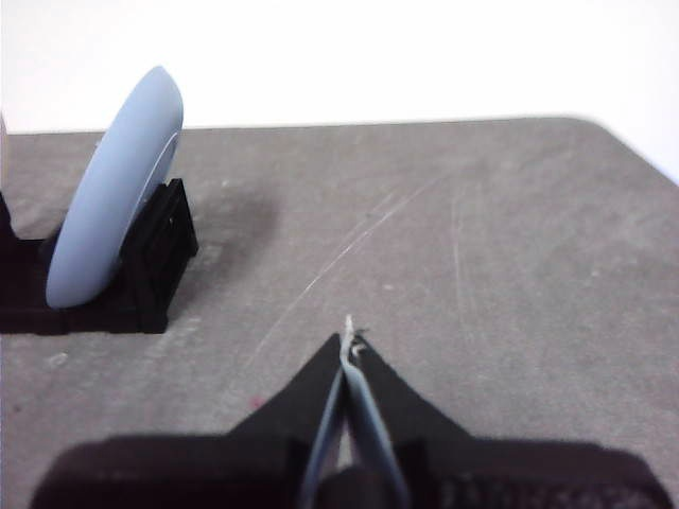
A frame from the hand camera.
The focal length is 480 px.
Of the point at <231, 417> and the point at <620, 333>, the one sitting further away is the point at <620, 333>.
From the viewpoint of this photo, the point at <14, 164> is 636 millimetres away.
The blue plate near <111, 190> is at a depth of 286 millimetres.
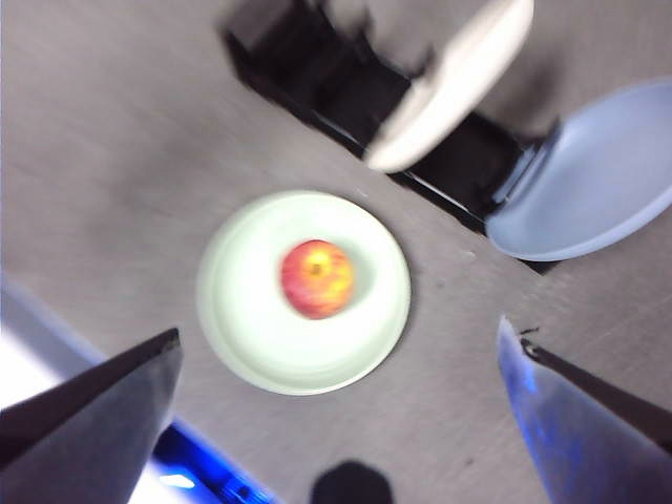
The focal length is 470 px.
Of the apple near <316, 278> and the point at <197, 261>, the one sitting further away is the point at <197, 261>.
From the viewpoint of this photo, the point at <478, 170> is 511 millimetres away.
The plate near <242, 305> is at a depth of 469 millimetres.
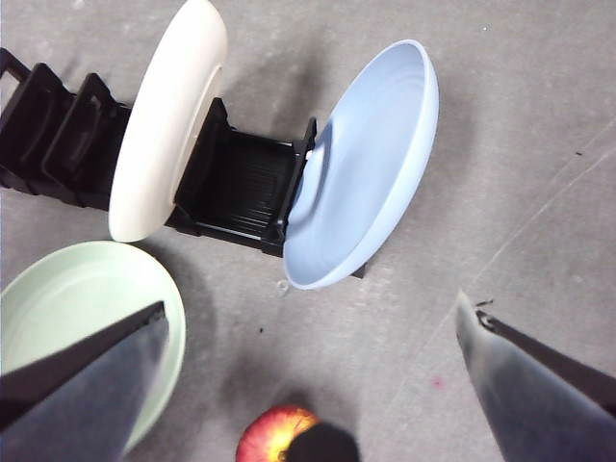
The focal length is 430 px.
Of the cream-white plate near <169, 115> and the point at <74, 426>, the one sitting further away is the cream-white plate near <169, 115>.
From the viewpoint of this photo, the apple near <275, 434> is 308 millimetres away.
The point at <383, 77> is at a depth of 349 millimetres.
